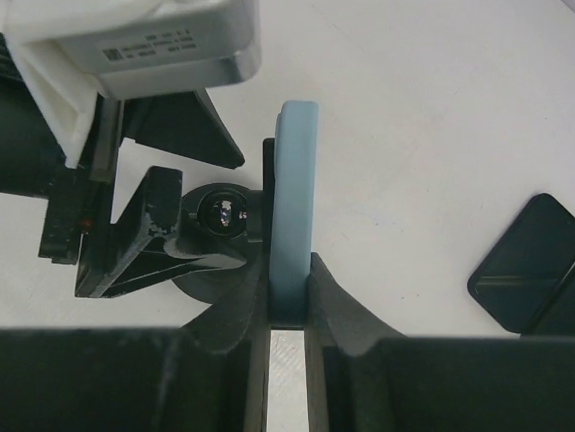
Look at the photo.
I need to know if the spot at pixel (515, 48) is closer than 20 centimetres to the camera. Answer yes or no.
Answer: No
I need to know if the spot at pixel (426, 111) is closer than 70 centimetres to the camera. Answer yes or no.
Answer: Yes
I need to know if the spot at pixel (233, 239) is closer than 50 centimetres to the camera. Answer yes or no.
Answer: Yes
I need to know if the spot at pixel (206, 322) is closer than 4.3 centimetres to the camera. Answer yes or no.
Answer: No
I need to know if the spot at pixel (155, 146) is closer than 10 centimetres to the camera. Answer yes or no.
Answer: No
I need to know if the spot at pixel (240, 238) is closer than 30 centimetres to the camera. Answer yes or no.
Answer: Yes
